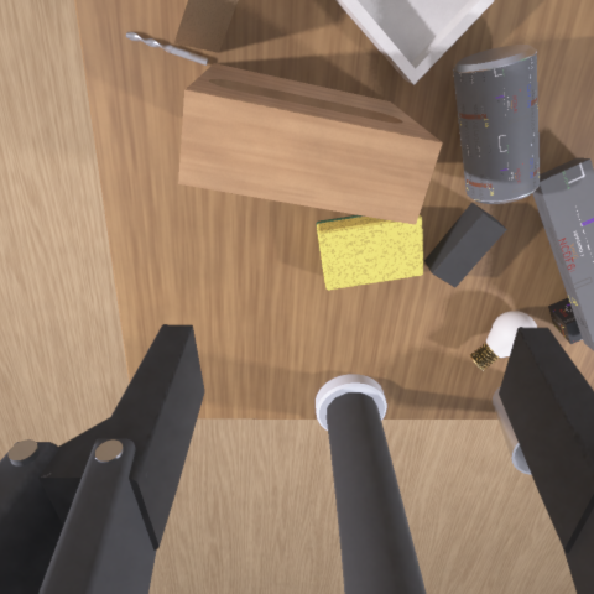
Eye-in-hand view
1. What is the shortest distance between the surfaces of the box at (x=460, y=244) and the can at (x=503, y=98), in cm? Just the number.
1.7
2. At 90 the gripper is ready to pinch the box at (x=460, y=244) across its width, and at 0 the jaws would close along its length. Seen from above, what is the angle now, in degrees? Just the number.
57
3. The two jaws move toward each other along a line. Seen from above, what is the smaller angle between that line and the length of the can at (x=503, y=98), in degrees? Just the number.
75
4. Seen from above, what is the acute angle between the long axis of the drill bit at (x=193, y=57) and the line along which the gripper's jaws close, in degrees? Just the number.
18
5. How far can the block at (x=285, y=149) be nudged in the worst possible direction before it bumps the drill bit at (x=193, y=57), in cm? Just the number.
0.4
